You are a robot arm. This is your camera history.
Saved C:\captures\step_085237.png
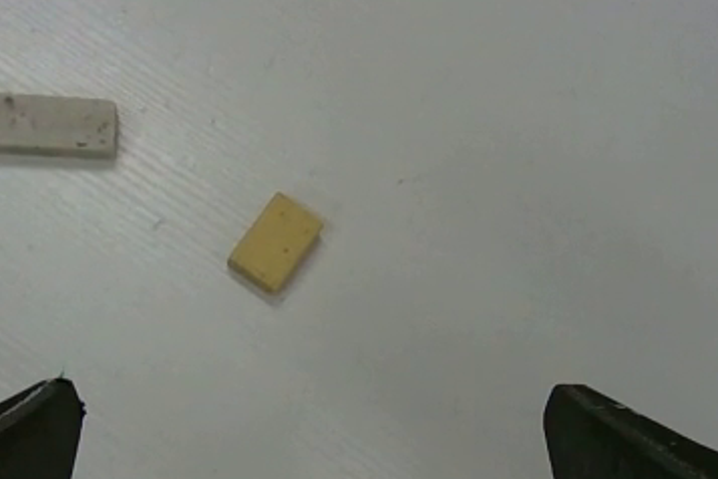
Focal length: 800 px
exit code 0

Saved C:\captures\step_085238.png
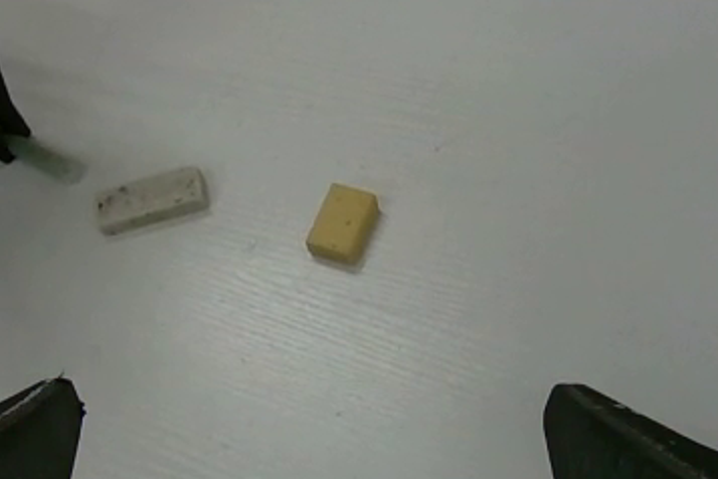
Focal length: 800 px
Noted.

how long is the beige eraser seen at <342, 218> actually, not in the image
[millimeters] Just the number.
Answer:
35
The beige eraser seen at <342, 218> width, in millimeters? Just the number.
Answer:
25
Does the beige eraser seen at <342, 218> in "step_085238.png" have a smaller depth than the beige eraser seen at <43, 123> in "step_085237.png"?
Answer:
Nope
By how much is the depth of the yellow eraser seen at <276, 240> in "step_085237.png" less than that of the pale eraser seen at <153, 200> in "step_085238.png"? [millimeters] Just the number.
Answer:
84
